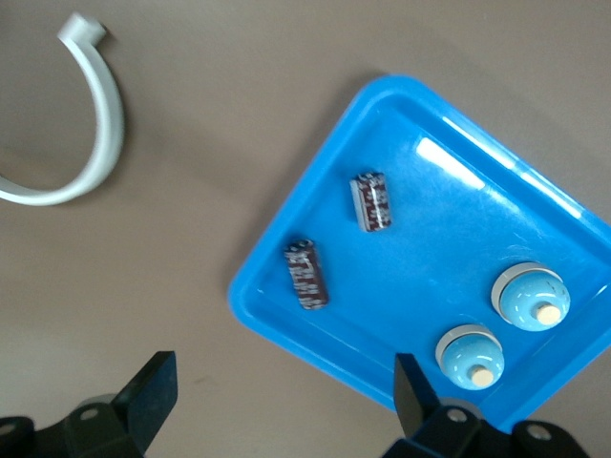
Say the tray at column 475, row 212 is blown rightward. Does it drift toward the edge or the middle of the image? the edge
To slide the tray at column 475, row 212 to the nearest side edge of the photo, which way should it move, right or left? right
